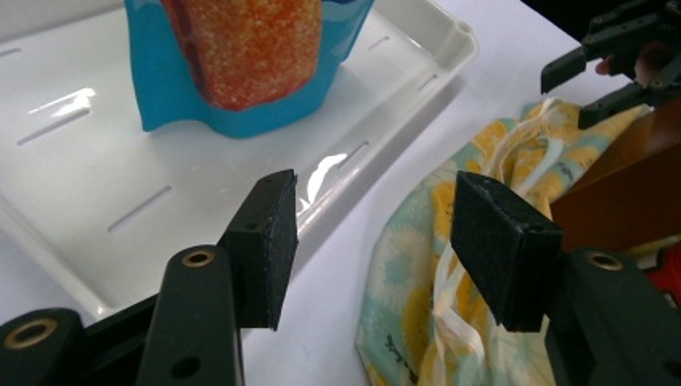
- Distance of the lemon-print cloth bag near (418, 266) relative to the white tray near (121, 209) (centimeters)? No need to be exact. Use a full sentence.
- A straight line from the white tray near (121, 209) to the lemon-print cloth bag near (418, 266) would be 16cm long.
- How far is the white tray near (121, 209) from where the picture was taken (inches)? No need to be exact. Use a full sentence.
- In camera coordinates, the white tray near (121, 209) has a depth of 7in.
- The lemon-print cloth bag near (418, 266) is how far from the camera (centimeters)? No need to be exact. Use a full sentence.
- The camera is separated from the lemon-print cloth bag near (418, 266) by 19cm.
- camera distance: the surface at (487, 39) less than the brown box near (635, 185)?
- no
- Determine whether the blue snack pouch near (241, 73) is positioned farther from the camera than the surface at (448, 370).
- yes
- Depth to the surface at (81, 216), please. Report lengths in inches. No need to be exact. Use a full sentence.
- Relative to the camera, the surface at (81, 216) sits at a depth of 6in.
